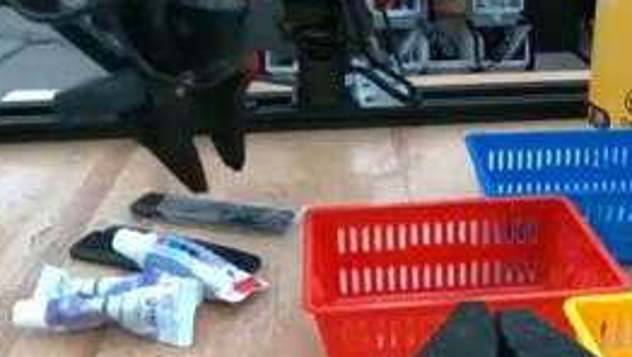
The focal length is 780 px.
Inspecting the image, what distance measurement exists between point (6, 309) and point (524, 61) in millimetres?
2104

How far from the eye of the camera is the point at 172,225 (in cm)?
59.9

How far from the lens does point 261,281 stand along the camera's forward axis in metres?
0.504

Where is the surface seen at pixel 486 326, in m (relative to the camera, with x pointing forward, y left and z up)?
(0.093, -0.021, -0.018)

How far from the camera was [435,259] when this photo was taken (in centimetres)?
46.4

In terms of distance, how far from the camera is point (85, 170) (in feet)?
2.355

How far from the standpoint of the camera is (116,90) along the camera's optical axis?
49.4 cm

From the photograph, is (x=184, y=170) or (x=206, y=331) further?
(x=184, y=170)

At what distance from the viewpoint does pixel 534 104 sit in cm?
80.2

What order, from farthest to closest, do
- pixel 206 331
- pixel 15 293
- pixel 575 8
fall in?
pixel 575 8, pixel 15 293, pixel 206 331

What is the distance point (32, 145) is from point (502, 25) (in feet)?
6.134

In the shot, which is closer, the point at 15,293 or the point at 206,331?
the point at 206,331

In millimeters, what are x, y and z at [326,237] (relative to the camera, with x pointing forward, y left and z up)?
(461, -8, -35)

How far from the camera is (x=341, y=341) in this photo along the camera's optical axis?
0.370 metres

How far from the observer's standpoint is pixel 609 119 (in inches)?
26.03

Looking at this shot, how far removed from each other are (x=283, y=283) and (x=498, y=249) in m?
0.140

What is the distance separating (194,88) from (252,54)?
4.4cm

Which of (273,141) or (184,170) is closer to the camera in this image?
(184,170)

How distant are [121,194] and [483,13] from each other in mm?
1912

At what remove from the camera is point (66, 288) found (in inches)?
18.59

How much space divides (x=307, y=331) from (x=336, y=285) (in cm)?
3.4

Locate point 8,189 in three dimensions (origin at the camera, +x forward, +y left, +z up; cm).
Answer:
(68.5, 25.5, -1.0)

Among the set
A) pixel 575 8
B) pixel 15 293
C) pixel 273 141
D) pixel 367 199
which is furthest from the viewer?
pixel 575 8
